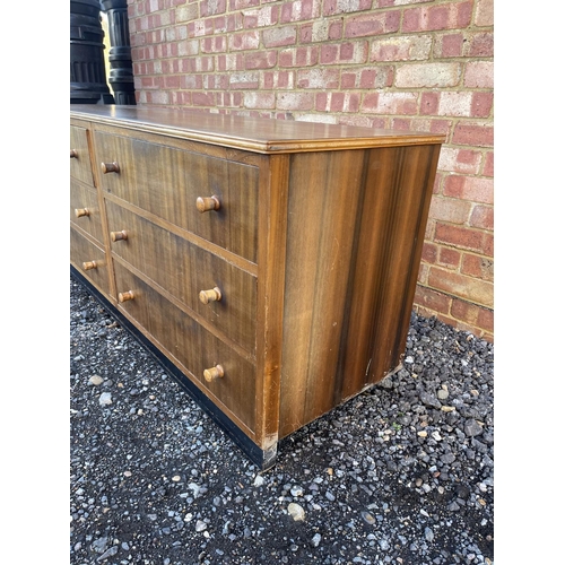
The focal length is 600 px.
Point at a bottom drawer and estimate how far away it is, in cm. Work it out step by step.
Location: (191, 347)
Edges: (114, 270), (254, 410)
Size in the image = sqrt((254 - 114)^2 + (410 - 270)^2) = 198 px
Actual size: about 52.6 cm
Depth = focal length * actual size / size in the image = 600 * 52.6 / 198 = 159.4 cm
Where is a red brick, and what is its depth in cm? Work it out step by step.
Location: (428, 75)
Edges: (396, 76), (460, 74)
Size in the image = sqrt((460 - 396)^2 + (76 - 74)^2) = 64 px
Actual size: about 19.8 cm
Depth = focal length * actual size / size in the image = 600 * 19.8 / 64 = 185.6 cm
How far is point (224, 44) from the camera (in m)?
2.501
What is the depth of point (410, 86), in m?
1.898
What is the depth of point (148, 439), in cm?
153.8
